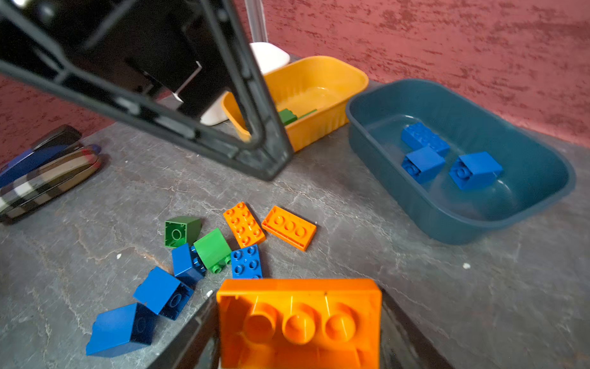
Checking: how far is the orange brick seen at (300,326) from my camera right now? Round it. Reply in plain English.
Looks like 8 centimeters.
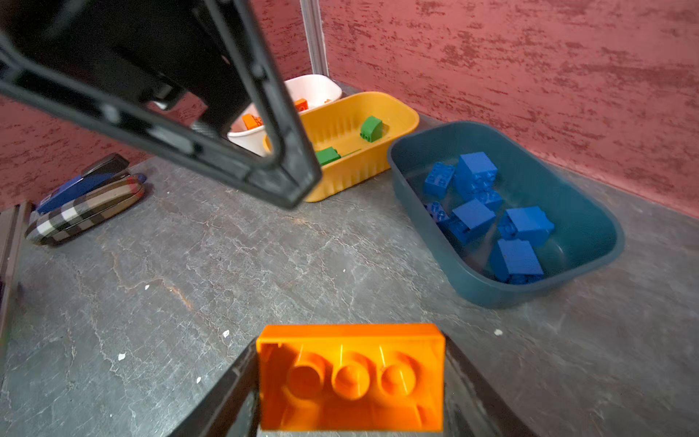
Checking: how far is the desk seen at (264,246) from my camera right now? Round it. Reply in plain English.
Looks like 34 centimeters.
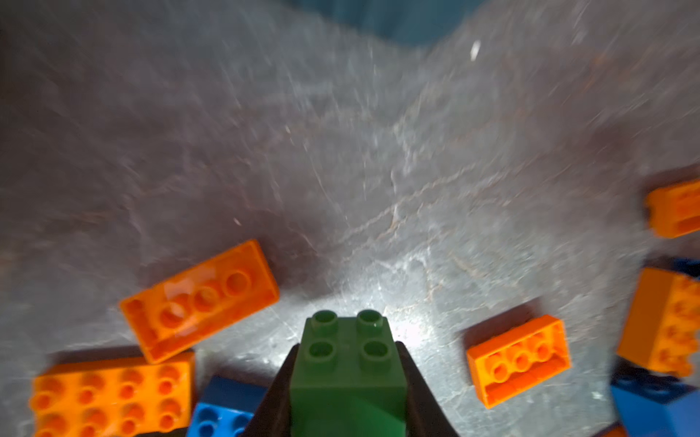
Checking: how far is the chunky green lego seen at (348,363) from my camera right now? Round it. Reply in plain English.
Looks like 7 centimeters.
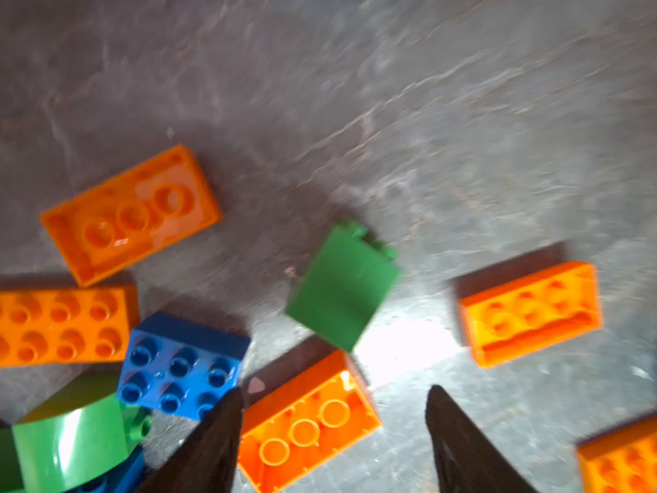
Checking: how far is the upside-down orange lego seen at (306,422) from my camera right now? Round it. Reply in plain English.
Looks like 14 centimeters.
